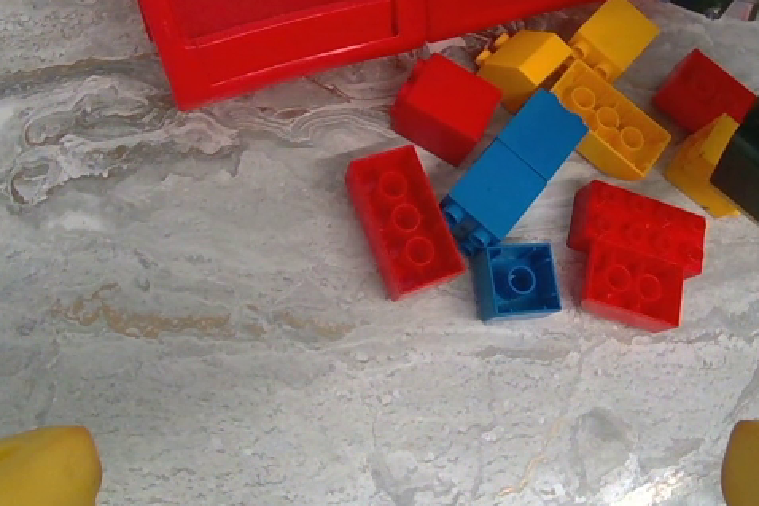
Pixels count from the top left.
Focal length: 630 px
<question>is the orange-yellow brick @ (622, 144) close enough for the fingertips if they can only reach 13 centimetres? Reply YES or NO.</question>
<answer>NO</answer>
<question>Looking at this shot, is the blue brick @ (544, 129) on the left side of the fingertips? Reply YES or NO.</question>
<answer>NO</answer>
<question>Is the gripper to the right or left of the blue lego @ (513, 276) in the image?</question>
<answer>left</answer>
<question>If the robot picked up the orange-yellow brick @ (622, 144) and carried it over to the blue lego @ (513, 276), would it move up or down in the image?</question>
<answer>down</answer>
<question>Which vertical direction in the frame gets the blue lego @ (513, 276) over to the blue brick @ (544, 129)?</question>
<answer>up</answer>
